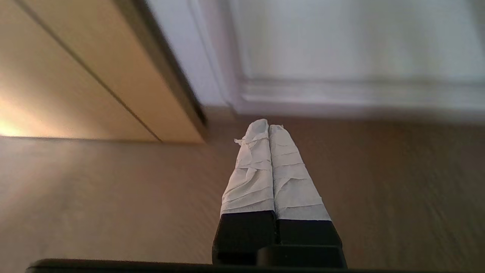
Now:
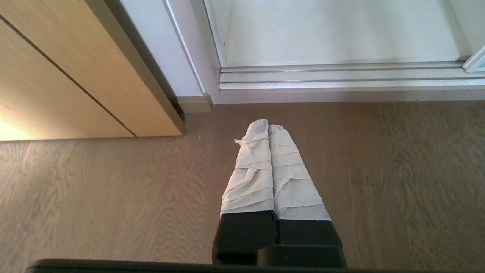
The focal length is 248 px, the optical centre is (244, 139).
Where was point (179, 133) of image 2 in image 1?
[201, 140]
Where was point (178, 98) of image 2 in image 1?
[202, 105]
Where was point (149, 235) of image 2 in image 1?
[168, 238]
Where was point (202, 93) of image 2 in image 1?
[225, 102]
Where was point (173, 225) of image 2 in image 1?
[191, 230]
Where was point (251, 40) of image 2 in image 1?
[278, 51]
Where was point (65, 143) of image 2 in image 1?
[92, 143]
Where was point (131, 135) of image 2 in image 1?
[155, 139]
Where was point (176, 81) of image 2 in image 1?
[202, 90]
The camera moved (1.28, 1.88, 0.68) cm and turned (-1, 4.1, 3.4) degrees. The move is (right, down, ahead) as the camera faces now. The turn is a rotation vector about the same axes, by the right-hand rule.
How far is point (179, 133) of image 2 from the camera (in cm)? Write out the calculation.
Same point in image 1: (201, 140)
Lens distortion: small
Corrected for the turn = (201, 140) rotated by (1, -4.1, -3.4) degrees = (182, 139)
Shift in y = 139 - 133 = 6 px, too small to triangulate
Estimated depth ≈ 74.5 cm
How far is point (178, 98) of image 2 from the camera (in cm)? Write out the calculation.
Same point in image 1: (202, 105)
Lens distortion: small
Corrected for the turn = (202, 105) rotated by (1, -4.1, -3.4) degrees = (181, 103)
Shift in y = 103 - 98 = 5 px, too small to triangulate
Estimated depth ≈ 75.5 cm
